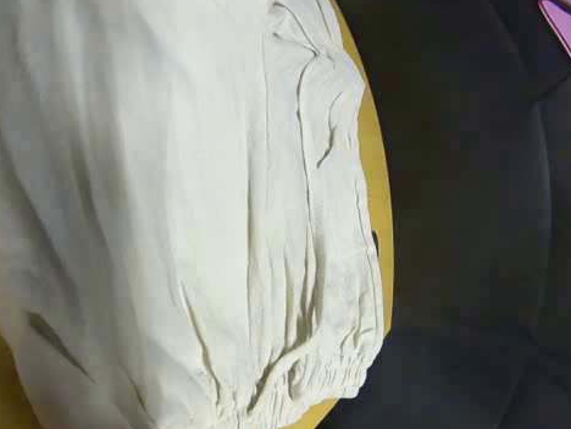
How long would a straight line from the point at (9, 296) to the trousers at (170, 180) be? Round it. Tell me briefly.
Roughly 0.08 m in a straight line.
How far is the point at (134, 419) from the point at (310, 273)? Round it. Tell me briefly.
About 0.15 m, straight-line.
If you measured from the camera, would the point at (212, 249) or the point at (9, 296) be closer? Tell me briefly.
Looks like the point at (9, 296).
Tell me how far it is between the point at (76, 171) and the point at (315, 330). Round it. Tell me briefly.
I get 0.18 m.
